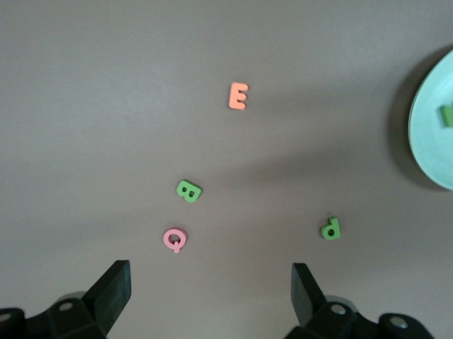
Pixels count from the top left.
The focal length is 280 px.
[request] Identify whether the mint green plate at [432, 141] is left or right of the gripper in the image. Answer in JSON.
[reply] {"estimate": "right"}
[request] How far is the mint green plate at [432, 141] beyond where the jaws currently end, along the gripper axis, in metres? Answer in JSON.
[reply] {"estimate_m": 0.211}
